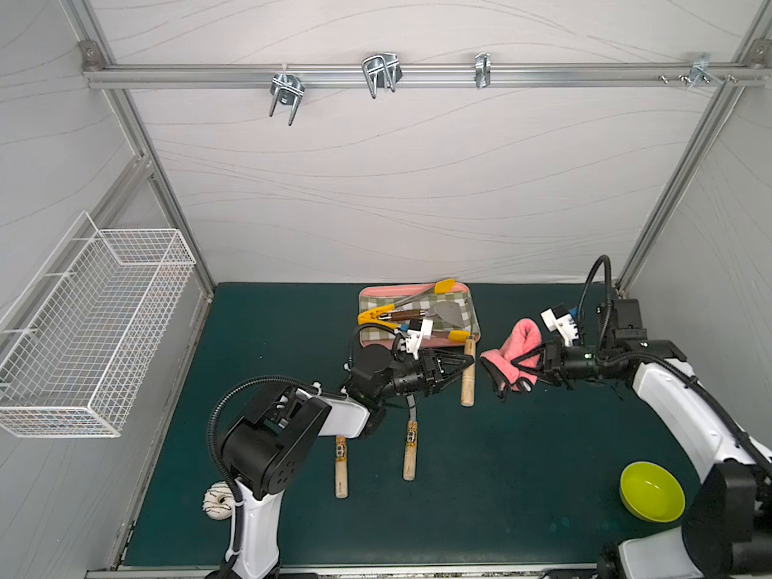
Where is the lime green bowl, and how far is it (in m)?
(645, 487), 0.856 m
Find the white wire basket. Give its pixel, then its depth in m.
(72, 348), 0.699 m
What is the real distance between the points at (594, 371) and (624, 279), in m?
0.661
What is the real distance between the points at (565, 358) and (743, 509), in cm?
33.8
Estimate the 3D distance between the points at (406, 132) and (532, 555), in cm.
87.7
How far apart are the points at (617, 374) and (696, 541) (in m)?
0.235
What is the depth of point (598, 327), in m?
0.721
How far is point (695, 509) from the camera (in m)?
0.476
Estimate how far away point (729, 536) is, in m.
0.433
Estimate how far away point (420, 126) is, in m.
0.929
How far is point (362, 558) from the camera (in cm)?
79.7
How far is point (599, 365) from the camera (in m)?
0.707
